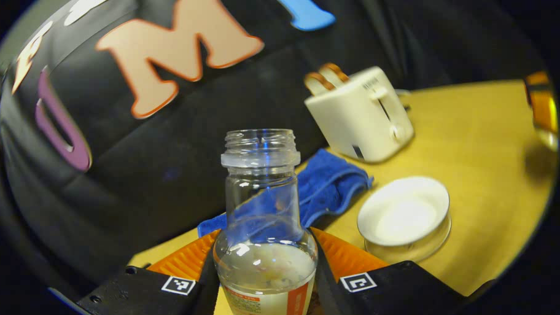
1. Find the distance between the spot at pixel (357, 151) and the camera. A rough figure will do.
About 361 mm.
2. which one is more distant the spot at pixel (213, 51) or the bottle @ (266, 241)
The spot at pixel (213, 51).
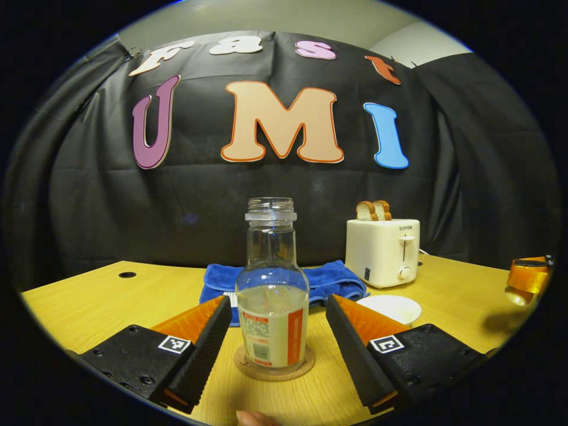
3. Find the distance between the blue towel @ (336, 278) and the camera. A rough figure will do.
About 347 mm.
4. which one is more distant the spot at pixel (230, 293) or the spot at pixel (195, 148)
The spot at pixel (195, 148).
